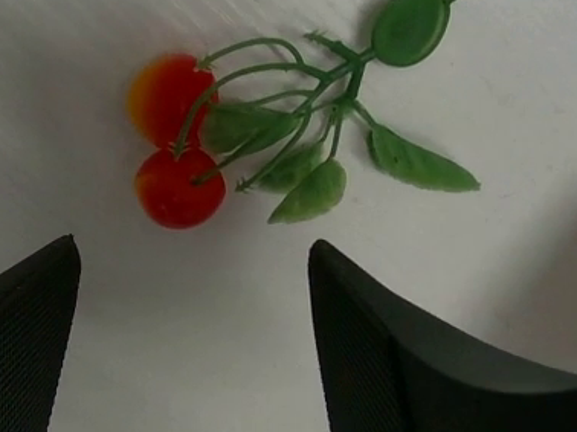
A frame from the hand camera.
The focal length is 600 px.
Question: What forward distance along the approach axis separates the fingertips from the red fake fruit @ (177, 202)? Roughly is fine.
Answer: 2cm from the fingertips.

